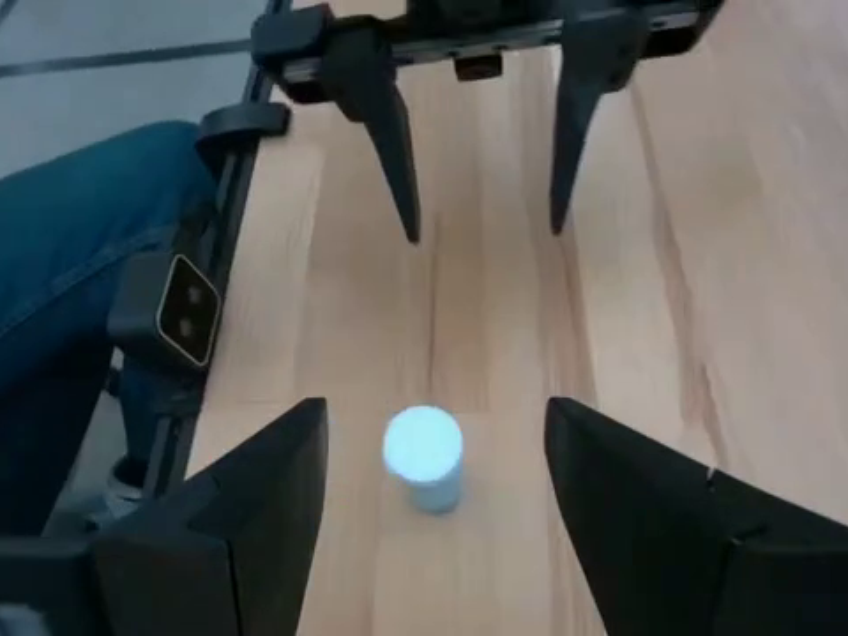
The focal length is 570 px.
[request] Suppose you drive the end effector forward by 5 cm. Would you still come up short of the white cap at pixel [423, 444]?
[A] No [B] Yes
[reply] [B] Yes
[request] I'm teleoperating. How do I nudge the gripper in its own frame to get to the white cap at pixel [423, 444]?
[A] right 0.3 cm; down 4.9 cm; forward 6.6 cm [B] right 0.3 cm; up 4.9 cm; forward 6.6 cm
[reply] [A] right 0.3 cm; down 4.9 cm; forward 6.6 cm
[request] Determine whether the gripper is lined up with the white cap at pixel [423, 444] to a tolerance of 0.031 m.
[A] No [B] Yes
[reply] [A] No
